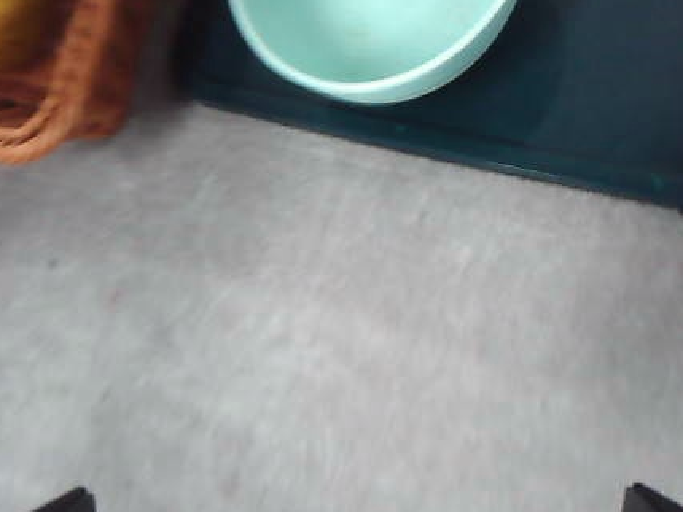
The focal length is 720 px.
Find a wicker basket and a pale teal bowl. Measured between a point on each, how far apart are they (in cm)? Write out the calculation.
Wicker basket: pixel (7, 120), depth ≈ 33.5 cm
Pale teal bowl: pixel (362, 29), depth ≈ 31.7 cm
Gap across the image ≈ 16.8 cm
Depth gap = 33.5 - 31.7 = 1.8 cm
Total distance = sqrt(gap across the image^2 + depth gap^2) = sqrt(16.8^2 + 1.8^2) = 16.9 cm
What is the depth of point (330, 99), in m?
0.33
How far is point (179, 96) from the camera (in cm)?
36.0
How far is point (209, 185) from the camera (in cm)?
35.0
